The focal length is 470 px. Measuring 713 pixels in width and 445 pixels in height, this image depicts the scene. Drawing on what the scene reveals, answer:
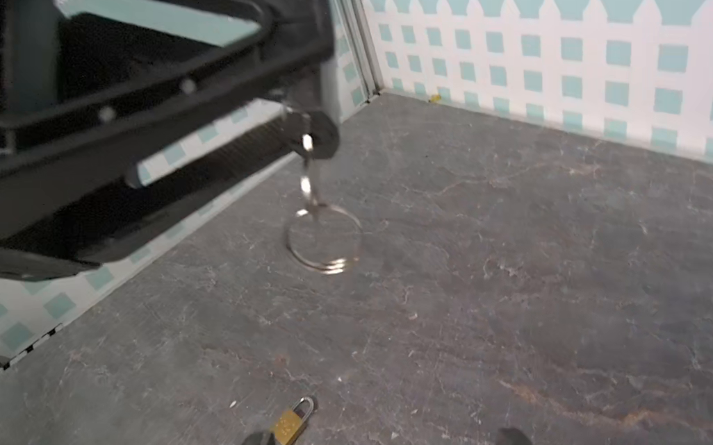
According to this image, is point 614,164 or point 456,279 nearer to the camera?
point 456,279

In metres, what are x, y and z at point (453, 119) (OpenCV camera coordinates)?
(0.155, -0.153, 0.722)

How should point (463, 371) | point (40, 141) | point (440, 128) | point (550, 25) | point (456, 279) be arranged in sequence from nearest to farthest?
1. point (40, 141)
2. point (463, 371)
3. point (456, 279)
4. point (550, 25)
5. point (440, 128)

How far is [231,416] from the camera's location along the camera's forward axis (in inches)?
17.98

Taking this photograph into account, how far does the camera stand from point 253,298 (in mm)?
568

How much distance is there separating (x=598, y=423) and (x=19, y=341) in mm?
739

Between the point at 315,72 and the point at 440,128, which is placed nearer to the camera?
the point at 315,72

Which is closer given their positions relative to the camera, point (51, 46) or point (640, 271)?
point (51, 46)

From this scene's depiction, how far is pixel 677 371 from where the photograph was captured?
35.0cm

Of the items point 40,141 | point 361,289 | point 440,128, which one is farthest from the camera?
point 440,128

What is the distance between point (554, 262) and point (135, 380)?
0.46 metres

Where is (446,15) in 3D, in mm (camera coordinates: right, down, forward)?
(143, -305, 711)

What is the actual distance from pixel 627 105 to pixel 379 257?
366 millimetres

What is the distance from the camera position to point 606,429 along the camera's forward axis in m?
0.34

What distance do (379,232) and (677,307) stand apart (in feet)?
1.05

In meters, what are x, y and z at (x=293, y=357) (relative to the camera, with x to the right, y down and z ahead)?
(-0.061, 0.126, 0.484)

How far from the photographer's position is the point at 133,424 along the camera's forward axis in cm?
48.7

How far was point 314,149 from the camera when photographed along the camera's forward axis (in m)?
0.12

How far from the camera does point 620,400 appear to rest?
13.76 inches

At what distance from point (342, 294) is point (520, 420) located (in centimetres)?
22.4

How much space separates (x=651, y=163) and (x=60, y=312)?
0.81m

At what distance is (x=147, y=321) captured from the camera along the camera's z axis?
0.60 m

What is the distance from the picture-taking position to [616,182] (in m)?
0.51
